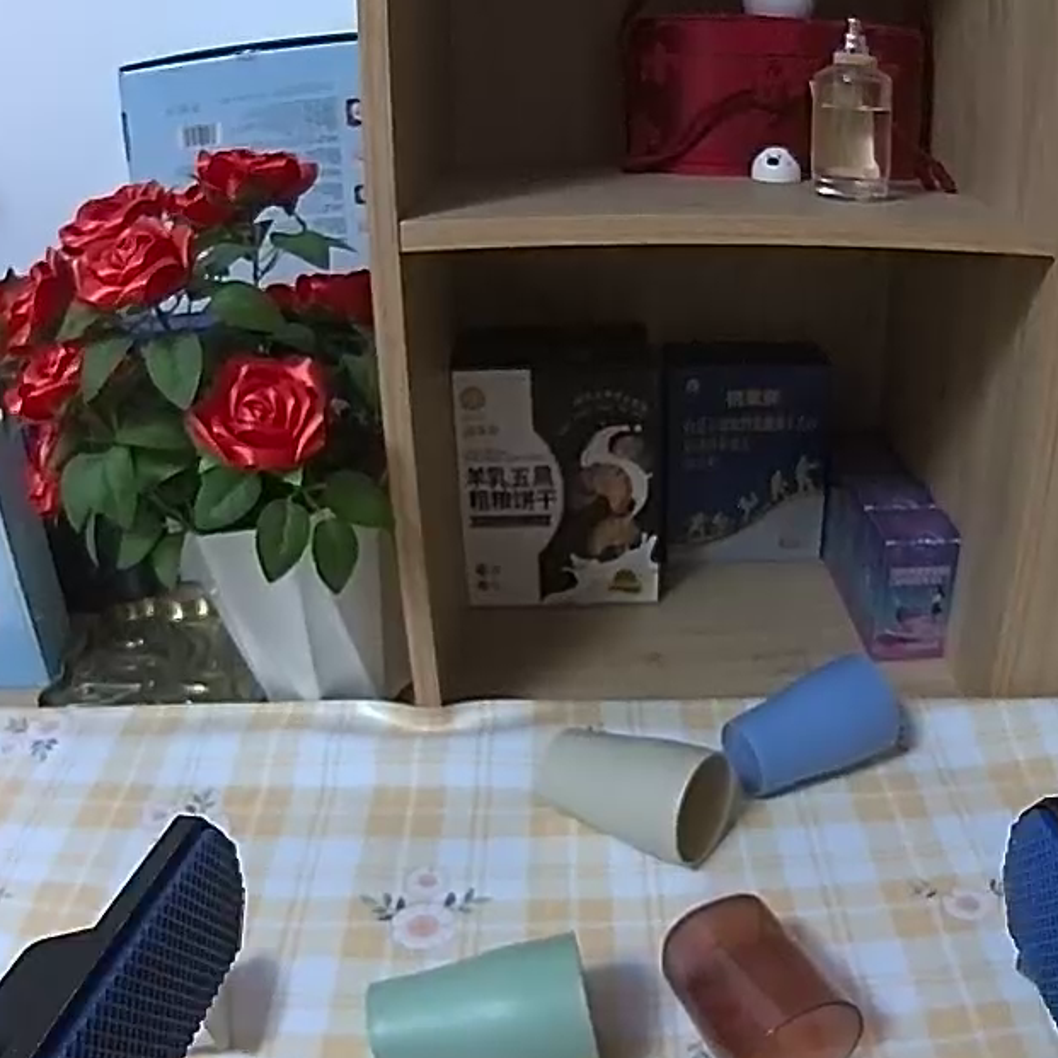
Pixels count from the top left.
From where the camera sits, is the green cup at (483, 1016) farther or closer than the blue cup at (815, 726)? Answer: closer
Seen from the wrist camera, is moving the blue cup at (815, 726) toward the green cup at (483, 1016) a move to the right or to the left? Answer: left
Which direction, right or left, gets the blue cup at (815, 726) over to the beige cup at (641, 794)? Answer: left
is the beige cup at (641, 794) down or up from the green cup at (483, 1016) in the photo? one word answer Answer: up
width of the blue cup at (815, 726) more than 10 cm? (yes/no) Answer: no
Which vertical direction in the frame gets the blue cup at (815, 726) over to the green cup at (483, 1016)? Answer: down
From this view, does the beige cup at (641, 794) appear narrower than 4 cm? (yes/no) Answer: no
